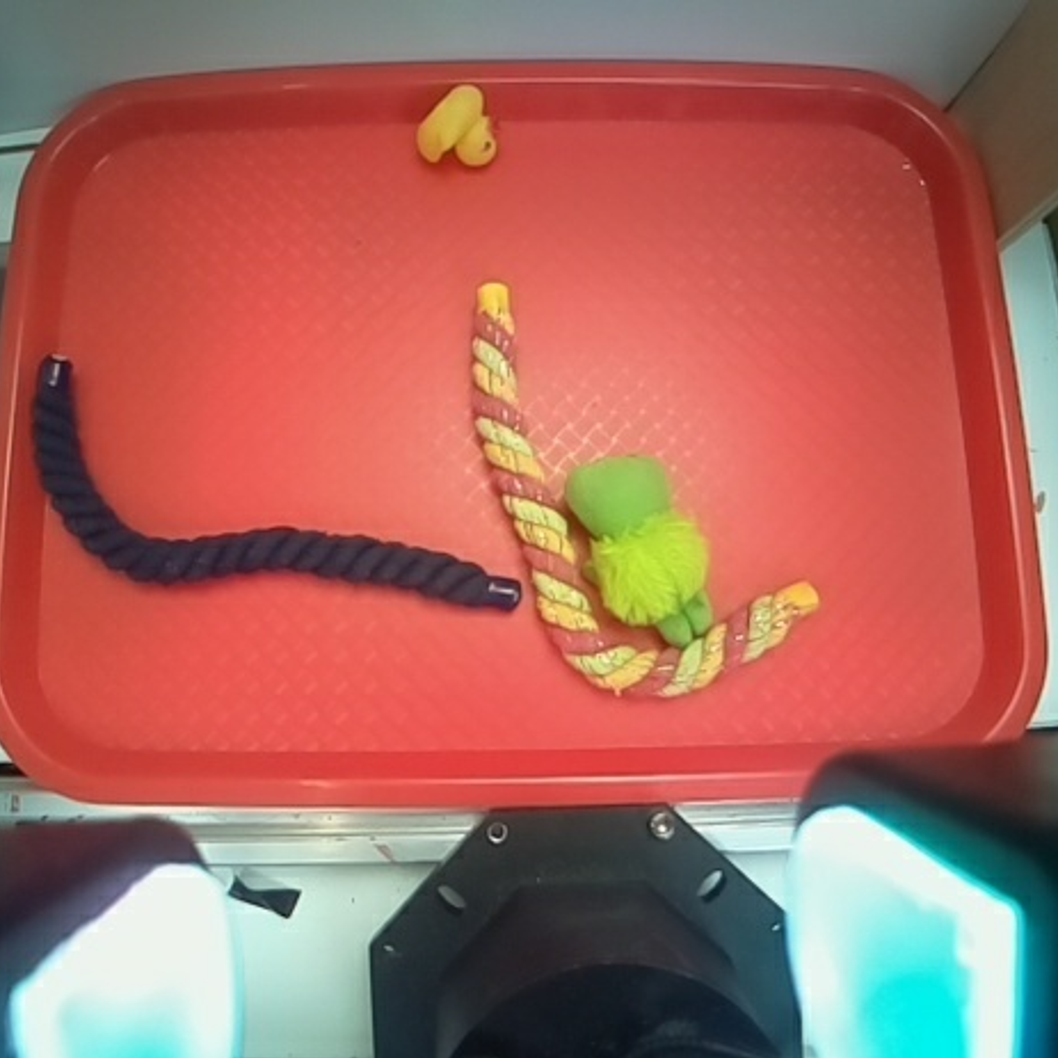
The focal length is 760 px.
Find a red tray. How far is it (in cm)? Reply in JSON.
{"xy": [746, 257], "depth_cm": 30.1}
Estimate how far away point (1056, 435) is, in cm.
29.7
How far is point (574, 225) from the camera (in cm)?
30.2
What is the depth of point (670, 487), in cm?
29.0
